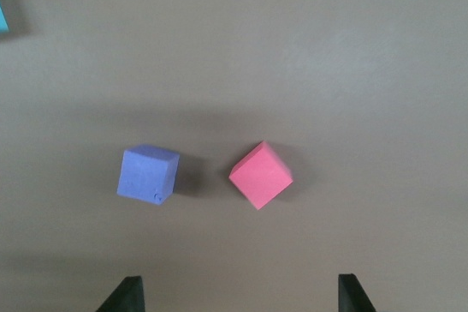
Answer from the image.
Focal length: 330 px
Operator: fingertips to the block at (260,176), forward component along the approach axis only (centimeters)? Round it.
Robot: ~27 cm
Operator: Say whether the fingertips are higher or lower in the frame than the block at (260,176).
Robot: Lower
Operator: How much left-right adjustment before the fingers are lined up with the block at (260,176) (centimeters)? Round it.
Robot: Right by 1 cm
